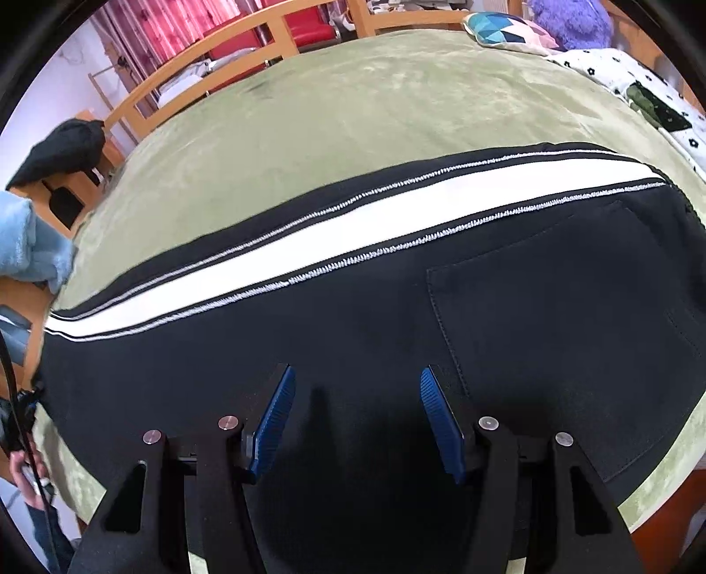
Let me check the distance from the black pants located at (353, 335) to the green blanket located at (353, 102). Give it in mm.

378 mm

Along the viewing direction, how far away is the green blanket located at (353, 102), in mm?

339 mm

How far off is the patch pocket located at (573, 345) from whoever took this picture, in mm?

107 mm

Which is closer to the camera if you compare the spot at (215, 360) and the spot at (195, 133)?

The spot at (215, 360)

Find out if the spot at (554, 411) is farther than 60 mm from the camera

Yes

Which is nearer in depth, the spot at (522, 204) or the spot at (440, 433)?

The spot at (440, 433)

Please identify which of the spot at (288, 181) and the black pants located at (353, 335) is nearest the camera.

The black pants located at (353, 335)

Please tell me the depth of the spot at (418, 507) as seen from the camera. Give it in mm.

100 mm

